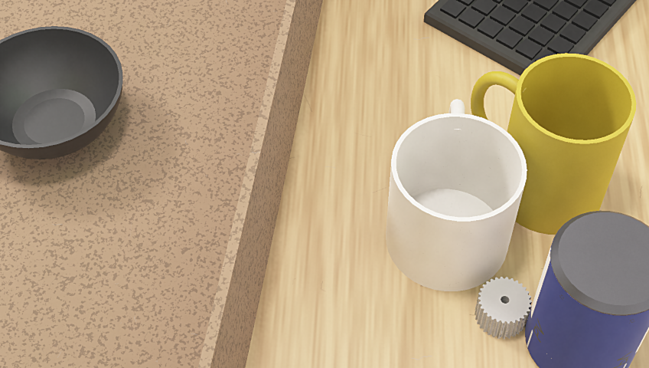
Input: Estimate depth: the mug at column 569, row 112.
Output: Approx. 766 mm
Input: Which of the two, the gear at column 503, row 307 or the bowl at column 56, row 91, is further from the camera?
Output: The bowl
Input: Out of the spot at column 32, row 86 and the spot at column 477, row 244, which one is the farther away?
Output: The spot at column 32, row 86
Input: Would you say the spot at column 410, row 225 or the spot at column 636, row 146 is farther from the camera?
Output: The spot at column 636, row 146
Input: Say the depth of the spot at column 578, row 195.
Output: Approx. 722 mm
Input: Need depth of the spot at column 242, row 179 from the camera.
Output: Approx. 790 mm
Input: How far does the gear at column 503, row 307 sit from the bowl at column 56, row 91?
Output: Approx. 399 mm
